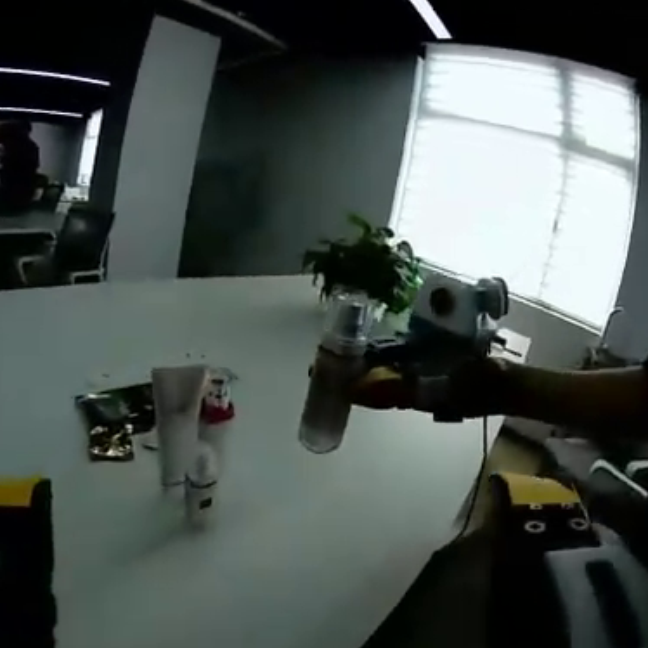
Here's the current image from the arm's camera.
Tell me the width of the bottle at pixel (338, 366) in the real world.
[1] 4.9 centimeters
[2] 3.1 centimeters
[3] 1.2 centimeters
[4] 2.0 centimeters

[2]

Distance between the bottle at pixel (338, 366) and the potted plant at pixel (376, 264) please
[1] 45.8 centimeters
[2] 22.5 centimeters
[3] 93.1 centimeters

[3]

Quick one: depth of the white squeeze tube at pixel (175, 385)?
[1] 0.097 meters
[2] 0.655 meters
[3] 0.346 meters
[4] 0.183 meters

[3]

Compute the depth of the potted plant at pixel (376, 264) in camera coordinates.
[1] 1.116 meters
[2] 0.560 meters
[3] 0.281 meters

[1]

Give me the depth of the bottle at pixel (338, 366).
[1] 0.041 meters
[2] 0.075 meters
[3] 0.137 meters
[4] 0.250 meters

[4]

